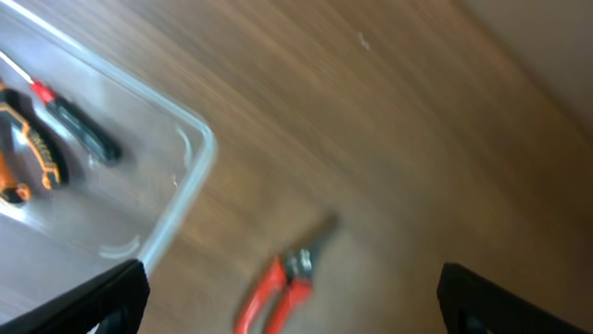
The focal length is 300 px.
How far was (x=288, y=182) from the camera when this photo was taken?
1.060ft

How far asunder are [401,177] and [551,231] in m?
0.231

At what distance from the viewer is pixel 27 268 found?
0.285 m

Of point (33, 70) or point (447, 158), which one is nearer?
point (33, 70)

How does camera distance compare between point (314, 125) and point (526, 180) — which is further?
point (526, 180)

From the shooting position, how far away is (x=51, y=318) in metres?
0.059

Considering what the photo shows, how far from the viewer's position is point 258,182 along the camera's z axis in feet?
1.042

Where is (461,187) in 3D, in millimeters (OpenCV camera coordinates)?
(203, 27, 361)

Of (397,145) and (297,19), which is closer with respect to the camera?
(297,19)

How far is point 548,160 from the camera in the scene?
0.380 metres

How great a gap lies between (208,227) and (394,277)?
0.223 m

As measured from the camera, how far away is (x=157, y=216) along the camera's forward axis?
302 mm

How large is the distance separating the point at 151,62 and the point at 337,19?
0.638ft

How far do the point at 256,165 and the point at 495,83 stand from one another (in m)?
0.301

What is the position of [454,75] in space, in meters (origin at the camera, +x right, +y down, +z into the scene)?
(0.187, -0.105, 0.347)

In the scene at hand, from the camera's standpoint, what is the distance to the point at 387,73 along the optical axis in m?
0.332

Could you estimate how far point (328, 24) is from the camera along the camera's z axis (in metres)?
0.316

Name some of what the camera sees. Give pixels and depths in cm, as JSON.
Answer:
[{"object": "shears", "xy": [298, 290], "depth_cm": 33.3}]
